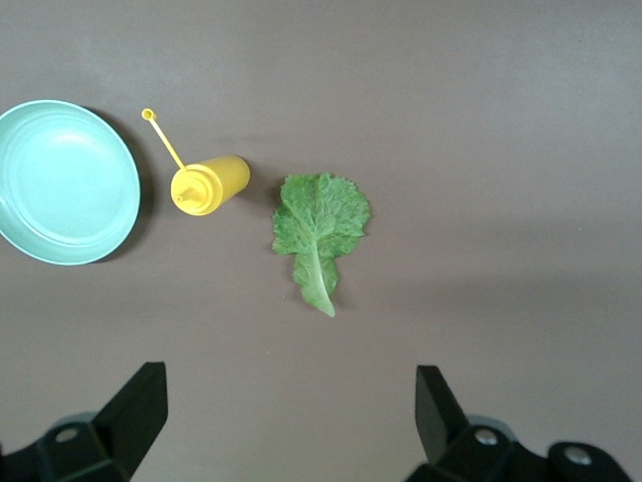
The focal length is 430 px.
Are my fingertips within 32 centimeters of the yellow plastic squeeze bottle? True or false? True
How far must I push the gripper forward so the fingertips line up with the green lettuce leaf? [cm] About 35.0 centimeters
Please give the horizontal and the vertical move that line up the jaws with the green lettuce leaf. [cm] 1.3 centimeters to the right; 2.2 centimeters up
